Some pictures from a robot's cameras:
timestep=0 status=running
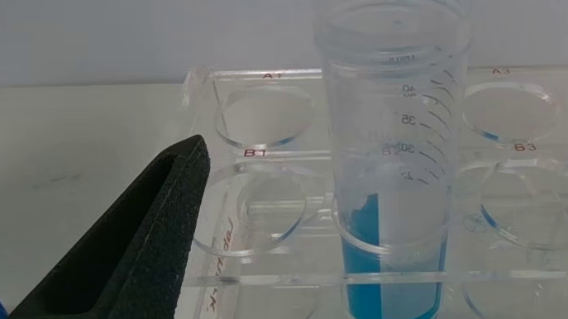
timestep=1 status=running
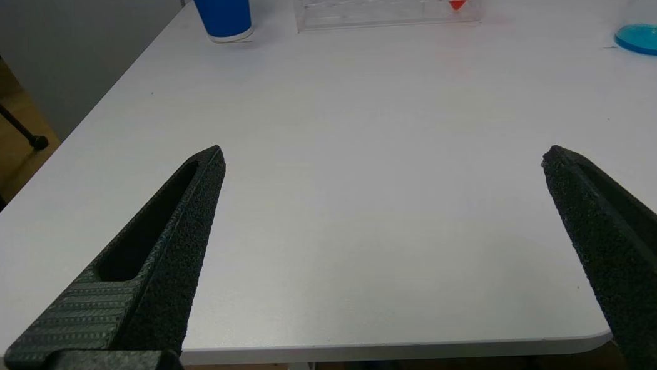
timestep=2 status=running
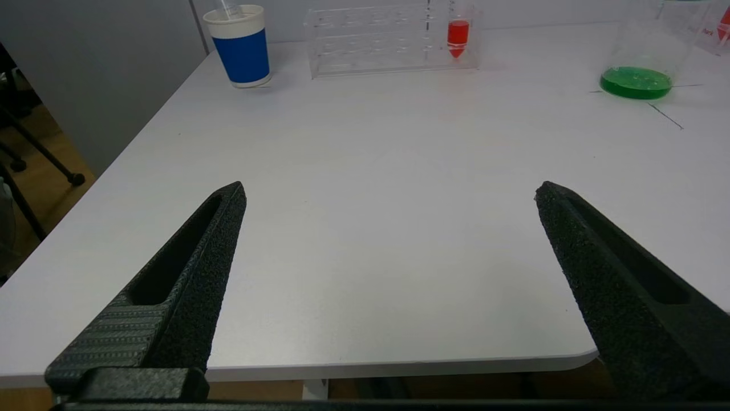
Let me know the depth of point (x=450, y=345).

~217 millimetres

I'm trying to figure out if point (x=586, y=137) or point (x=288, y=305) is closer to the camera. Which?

point (x=288, y=305)

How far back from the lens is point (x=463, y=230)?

~287 millimetres

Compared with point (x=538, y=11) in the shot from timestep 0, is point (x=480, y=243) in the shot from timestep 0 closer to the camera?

yes

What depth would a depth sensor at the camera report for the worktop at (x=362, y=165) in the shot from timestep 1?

~320 millimetres

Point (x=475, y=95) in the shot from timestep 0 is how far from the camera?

~266 millimetres

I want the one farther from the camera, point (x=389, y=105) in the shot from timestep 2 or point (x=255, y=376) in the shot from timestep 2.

point (x=389, y=105) in the shot from timestep 2

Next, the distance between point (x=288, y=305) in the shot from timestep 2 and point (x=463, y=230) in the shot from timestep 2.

~142 millimetres

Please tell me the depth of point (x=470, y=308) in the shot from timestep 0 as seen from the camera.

~186 millimetres

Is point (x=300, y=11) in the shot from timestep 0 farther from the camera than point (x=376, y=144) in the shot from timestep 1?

no

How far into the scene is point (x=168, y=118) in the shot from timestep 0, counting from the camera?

~309 millimetres

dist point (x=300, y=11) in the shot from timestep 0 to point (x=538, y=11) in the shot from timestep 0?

~122 millimetres

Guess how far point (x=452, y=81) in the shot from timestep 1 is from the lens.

~400 millimetres

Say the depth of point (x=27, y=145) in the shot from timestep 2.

~2056 millimetres

